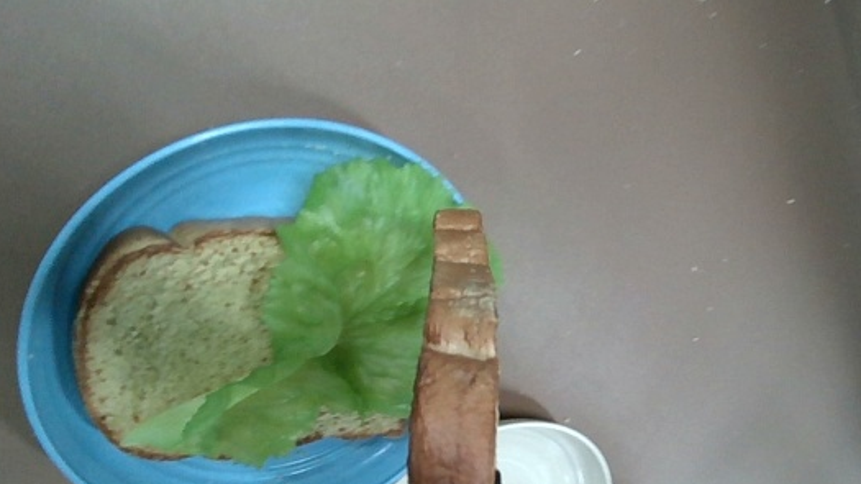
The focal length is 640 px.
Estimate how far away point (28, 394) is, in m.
0.230
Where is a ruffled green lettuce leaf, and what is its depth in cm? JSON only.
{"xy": [355, 296], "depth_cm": 26.1}
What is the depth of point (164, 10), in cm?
23.8
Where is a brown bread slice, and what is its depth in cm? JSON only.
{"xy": [174, 328], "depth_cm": 24.8}
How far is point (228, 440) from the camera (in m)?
0.266
